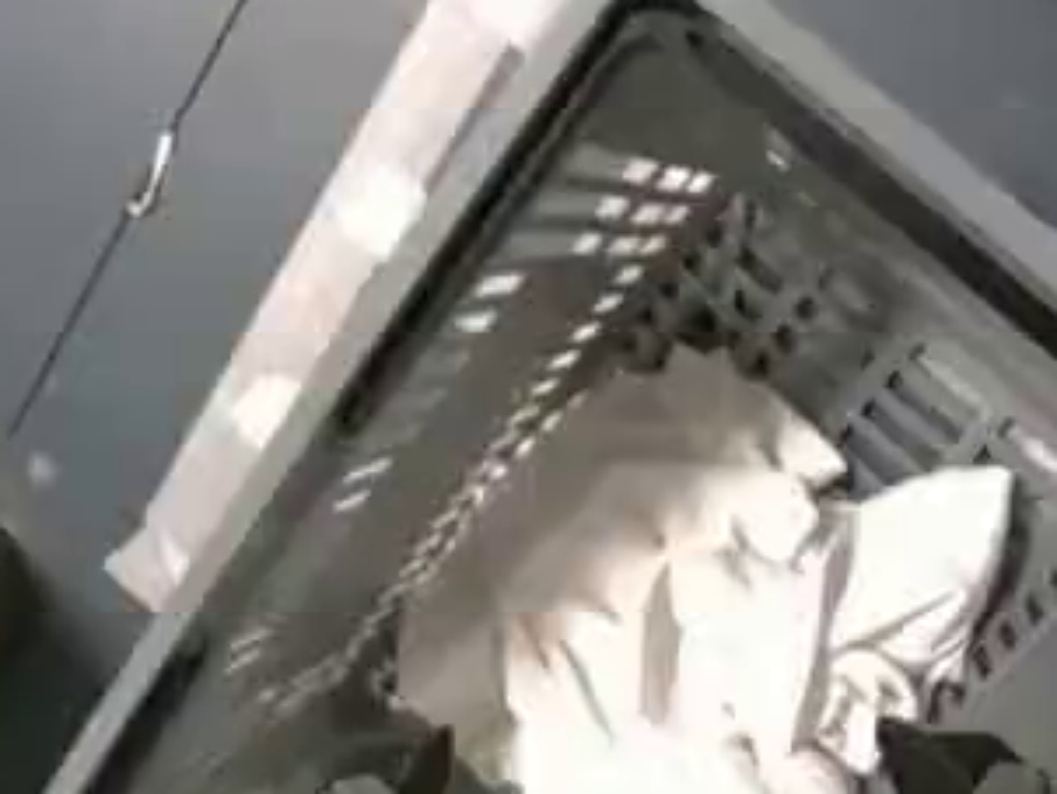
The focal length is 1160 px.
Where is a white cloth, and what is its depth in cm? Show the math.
Pixel: (680, 620)
Edge pixels: (458, 545), (909, 718)
Size in the image = sqrt((909 - 458)**2 + (718 - 545)**2) = 483 px
Physical size ~ 21.7 cm
Depth = focal length * physical size / size in the image = 1160 * 21.7 / 483 = 52.1 cm
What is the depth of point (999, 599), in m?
0.522
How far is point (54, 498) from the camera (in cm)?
67.6
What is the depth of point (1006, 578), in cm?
52.2
